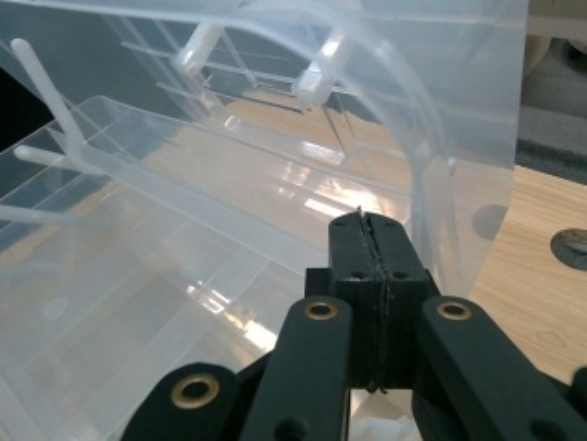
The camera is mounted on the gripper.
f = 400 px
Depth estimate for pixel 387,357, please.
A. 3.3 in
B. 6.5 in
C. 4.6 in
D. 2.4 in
A.
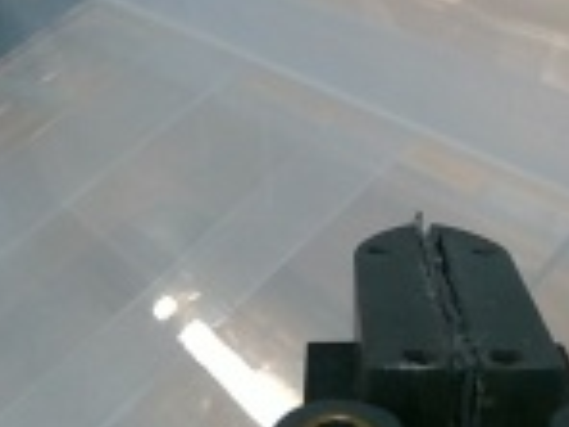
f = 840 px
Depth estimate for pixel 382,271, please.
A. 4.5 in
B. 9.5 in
A.
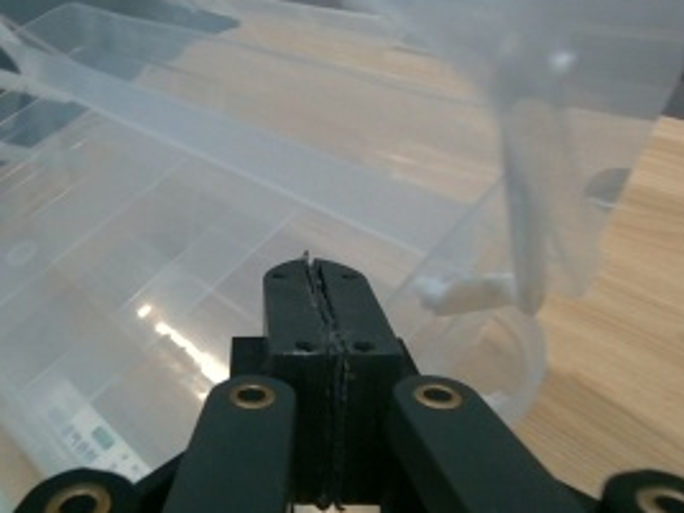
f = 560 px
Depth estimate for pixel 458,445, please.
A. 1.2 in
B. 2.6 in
B.
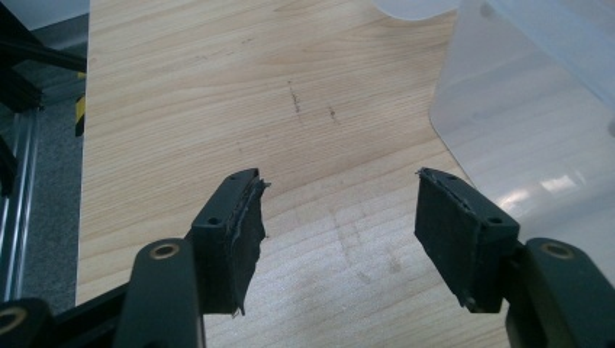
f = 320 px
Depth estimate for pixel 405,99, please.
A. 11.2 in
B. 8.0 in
B.
